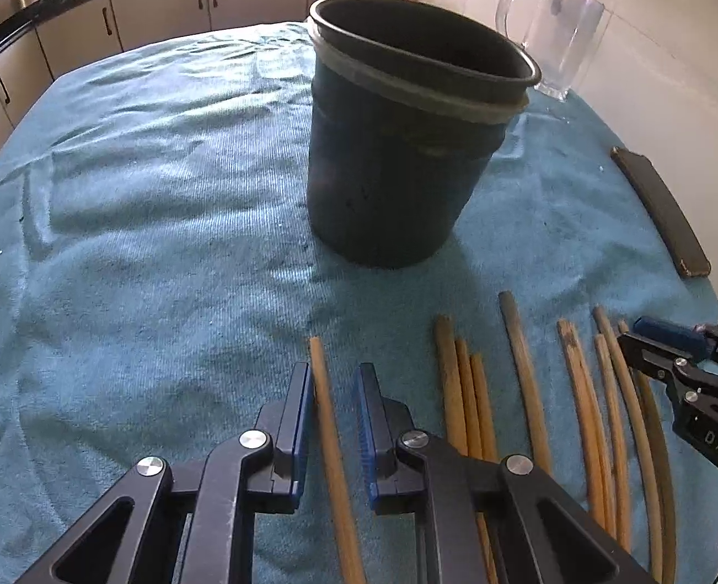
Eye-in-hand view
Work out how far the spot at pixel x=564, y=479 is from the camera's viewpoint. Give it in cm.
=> 11.9 cm
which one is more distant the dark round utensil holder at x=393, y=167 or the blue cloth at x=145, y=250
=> the blue cloth
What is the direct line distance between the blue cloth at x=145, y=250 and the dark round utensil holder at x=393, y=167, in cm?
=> 12.5 cm
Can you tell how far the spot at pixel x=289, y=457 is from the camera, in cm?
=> 7.4 cm
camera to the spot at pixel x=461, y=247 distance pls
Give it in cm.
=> 17.3 cm
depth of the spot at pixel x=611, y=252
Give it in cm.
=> 19.4 cm
